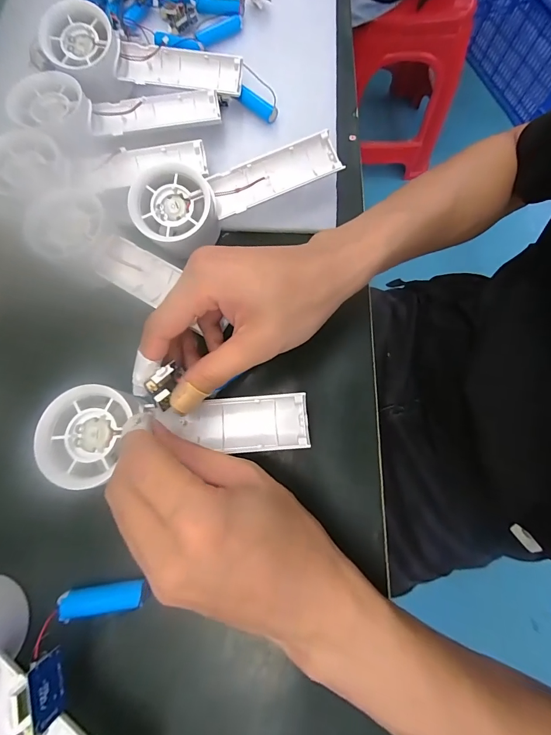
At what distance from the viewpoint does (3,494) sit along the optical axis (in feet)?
0.94

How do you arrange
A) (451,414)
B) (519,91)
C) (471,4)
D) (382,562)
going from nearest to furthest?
(382,562) < (451,414) < (471,4) < (519,91)

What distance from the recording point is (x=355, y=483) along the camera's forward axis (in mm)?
292

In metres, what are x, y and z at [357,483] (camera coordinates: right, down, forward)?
(0.063, 0.084, 0.292)

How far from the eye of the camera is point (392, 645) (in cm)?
19.1

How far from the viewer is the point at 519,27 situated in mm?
1054

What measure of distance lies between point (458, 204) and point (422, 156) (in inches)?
40.79

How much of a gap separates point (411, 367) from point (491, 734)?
0.29 metres

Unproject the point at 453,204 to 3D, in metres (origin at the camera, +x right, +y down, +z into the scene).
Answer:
(0.135, -0.125, 0.259)

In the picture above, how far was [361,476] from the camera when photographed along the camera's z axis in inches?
11.60

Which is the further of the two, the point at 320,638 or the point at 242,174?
the point at 242,174

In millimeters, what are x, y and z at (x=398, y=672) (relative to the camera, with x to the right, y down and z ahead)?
(58, 140, 193)

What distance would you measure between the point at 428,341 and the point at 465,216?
0.570 feet

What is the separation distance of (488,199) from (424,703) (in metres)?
0.31

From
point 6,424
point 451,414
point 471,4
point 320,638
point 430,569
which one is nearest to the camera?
point 320,638

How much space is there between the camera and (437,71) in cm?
82.3

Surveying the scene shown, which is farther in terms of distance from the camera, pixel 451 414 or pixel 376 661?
pixel 451 414

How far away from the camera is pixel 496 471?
357mm

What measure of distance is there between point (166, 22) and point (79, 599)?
501 millimetres

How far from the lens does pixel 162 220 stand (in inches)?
9.70

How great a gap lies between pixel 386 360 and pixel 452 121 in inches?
54.97

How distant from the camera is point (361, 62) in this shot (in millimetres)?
781

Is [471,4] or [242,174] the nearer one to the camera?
[242,174]
